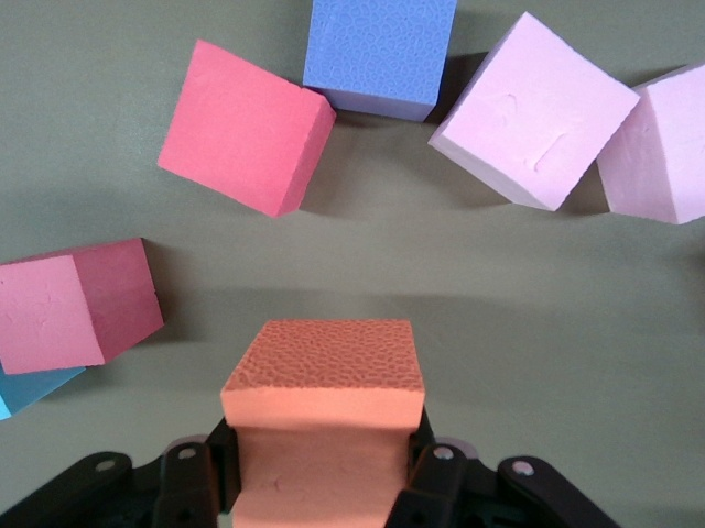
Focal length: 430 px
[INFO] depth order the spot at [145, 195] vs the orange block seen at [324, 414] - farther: the spot at [145, 195]
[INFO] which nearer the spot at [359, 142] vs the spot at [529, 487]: the spot at [529, 487]
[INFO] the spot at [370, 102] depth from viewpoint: 0.21 m
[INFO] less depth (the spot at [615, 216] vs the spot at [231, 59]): the spot at [231, 59]
